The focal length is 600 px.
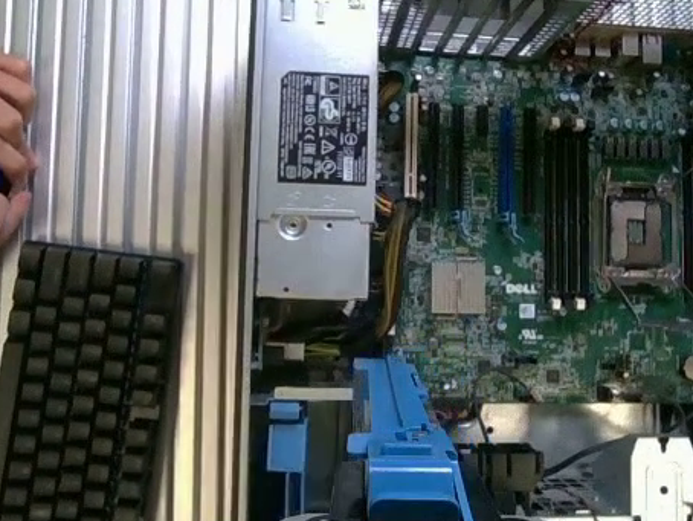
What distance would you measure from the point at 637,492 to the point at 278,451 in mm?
252

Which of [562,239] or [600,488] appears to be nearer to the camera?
[600,488]

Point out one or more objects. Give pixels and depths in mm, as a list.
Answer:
- black keyboard (70, 425): 451 mm

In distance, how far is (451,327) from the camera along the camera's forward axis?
488mm

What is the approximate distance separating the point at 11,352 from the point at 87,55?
0.816ft

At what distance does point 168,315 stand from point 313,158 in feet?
0.66

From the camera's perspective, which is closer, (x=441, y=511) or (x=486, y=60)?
(x=441, y=511)

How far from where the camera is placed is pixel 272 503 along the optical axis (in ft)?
1.18

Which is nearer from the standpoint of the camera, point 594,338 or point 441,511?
point 441,511

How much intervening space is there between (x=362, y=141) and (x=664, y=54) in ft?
1.09

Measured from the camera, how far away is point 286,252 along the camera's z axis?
33.7 cm

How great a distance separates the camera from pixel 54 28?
0.50 metres

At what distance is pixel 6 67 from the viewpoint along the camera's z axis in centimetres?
47.7

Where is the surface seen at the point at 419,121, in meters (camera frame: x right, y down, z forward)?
(0.060, -0.114, 0.491)

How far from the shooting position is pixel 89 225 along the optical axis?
49.5 centimetres

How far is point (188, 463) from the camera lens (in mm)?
487

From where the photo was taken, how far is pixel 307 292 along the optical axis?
336 mm

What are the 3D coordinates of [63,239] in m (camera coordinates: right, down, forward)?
(-0.231, -0.018, 0.493)
